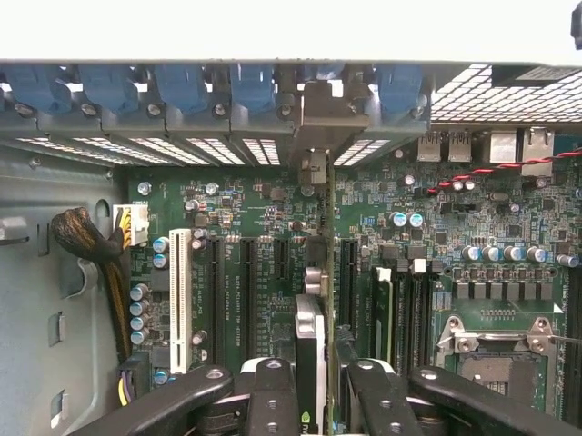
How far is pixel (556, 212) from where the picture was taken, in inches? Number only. 8.7
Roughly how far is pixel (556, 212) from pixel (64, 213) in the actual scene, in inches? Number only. 10.8
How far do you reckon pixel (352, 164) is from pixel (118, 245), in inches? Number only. 5.2
